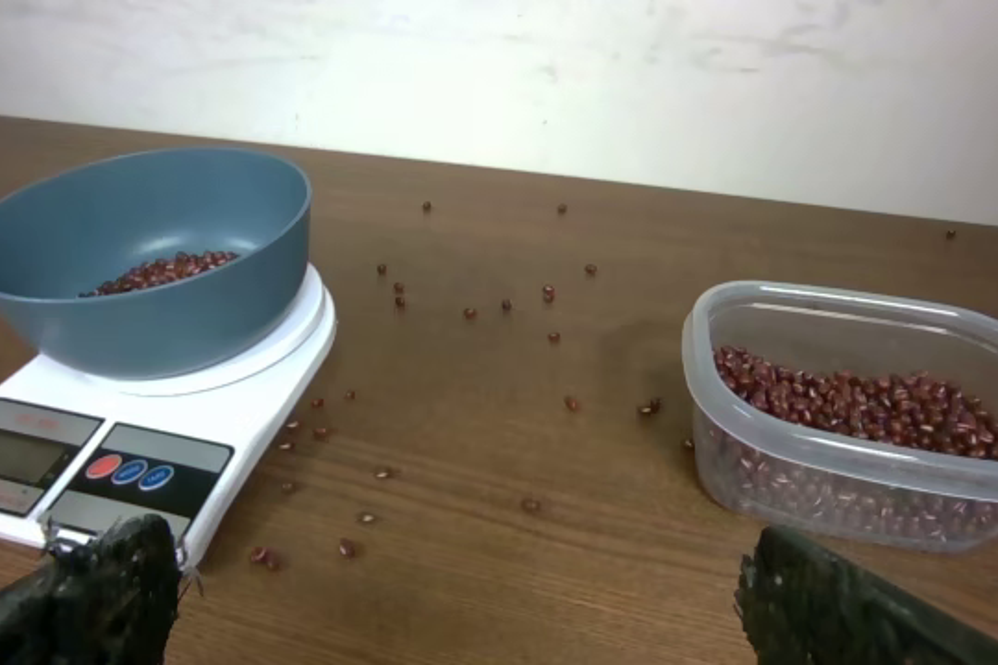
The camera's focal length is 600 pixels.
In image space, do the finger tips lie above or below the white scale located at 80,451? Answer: Below
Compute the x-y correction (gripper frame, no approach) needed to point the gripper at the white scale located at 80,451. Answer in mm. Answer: Left by 188mm, down by 101mm
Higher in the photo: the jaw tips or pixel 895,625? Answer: The jaw tips
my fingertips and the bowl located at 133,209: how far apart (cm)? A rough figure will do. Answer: 37cm
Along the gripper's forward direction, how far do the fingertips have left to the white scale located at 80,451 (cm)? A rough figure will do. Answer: 16cm
